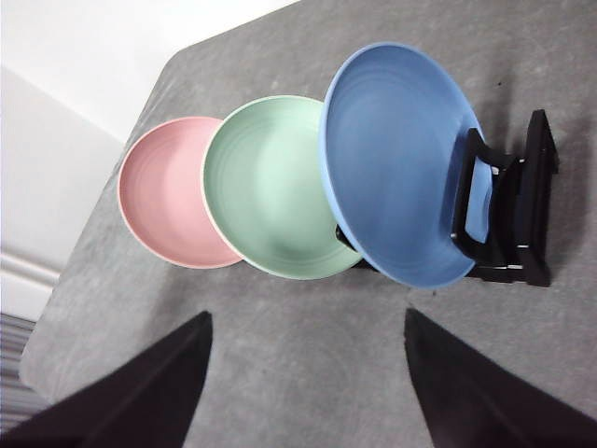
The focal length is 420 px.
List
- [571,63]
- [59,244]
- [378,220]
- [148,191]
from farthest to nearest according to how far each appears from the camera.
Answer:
[59,244], [148,191], [571,63], [378,220]

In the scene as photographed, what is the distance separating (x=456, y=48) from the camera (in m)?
0.510

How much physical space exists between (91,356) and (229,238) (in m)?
0.426

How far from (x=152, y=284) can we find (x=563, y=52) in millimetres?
612

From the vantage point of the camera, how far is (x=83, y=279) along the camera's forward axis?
2.595 feet

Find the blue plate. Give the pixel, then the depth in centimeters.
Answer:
(397,176), 36.1 centimeters

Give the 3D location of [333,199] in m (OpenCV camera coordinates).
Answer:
(0.019, -0.016, 0.283)

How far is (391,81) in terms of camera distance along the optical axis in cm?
35.6

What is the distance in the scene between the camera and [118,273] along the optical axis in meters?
0.730

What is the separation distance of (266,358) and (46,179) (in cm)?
125.5

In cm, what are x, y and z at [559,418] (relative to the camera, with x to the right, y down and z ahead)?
(4.1, 3.2, 6.8)

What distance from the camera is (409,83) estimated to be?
367 millimetres

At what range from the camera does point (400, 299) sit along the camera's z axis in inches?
15.93

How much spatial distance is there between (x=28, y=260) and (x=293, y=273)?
132.2cm

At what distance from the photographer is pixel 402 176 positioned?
0.364 m

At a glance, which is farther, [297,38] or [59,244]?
[59,244]

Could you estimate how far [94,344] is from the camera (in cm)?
67.6

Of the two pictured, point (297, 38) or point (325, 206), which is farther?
point (297, 38)
